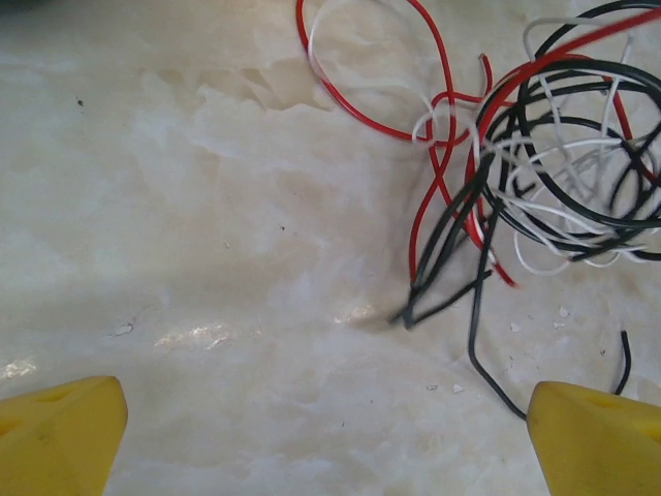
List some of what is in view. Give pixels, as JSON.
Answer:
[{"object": "cables", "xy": [537, 176]}]

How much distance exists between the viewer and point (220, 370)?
15.0cm

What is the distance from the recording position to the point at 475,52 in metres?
0.264

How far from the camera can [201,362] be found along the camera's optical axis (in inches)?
5.81

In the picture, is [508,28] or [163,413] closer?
[163,413]

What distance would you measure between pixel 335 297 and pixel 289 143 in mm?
72

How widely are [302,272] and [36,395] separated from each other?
10.7 centimetres

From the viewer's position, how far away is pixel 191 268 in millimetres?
153

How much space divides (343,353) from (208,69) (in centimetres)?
13.5

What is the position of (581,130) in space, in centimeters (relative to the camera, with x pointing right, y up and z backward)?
(19.6, 9.1, -30.4)

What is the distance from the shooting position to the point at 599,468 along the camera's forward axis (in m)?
0.072

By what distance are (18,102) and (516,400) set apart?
0.258m

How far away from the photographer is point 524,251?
244mm

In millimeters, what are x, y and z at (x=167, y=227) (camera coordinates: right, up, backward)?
(-58, 9, -152)

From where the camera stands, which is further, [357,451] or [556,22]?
[556,22]

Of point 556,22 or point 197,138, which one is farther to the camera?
point 556,22

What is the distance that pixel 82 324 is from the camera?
0.133 metres

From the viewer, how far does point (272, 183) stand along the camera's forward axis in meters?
0.176
